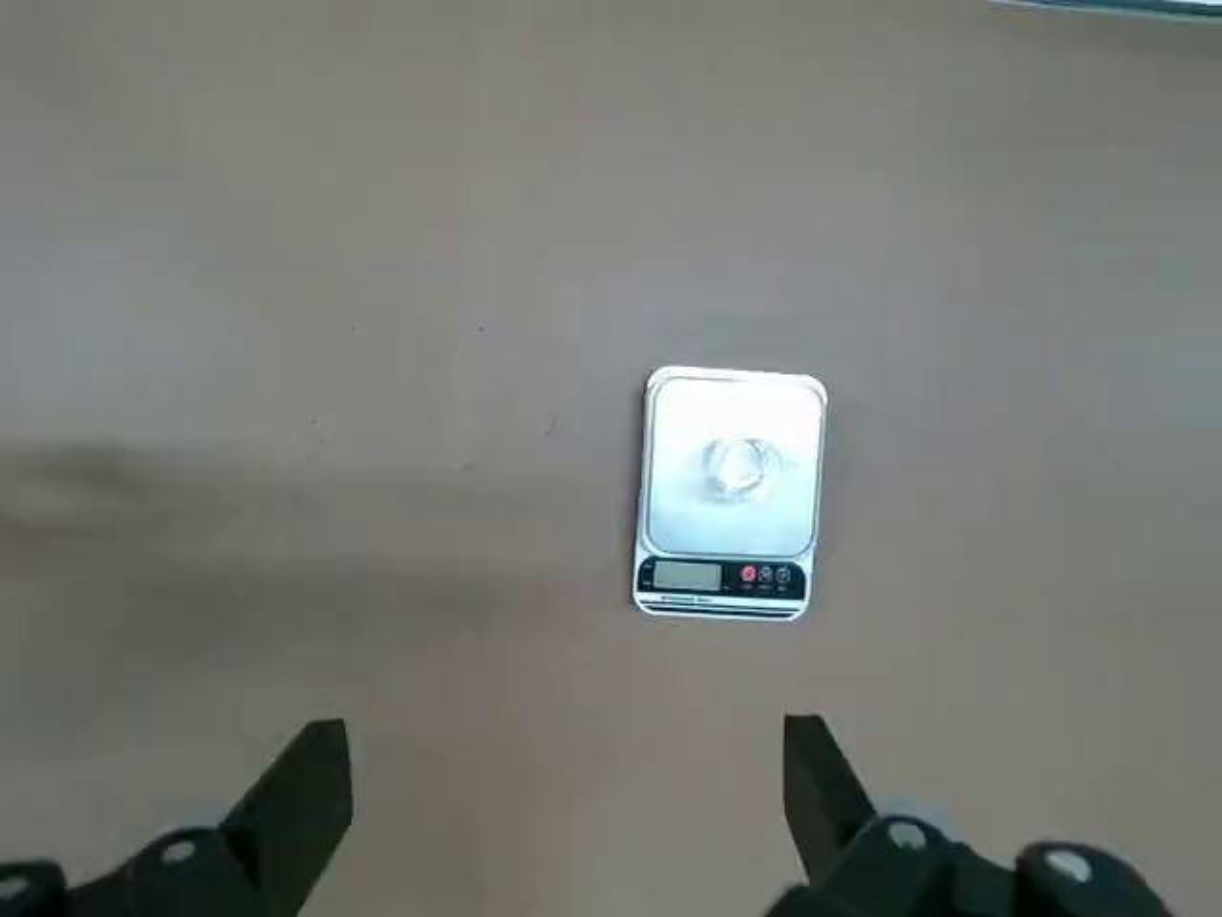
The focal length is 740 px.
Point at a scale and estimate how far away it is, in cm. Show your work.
Location: (732, 459)
Edges: (721, 618), (738, 370)
Apparent size = √((738 - 721)² + (618 - 370)²) = 249 px
True size ≈ 20.3 cm
Distance from the camera = focal length × true size / apparent size = 740 × 20.3 / 249 = 60.3 cm
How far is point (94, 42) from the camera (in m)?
0.572
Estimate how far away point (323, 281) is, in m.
0.593
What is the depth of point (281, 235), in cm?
58.9
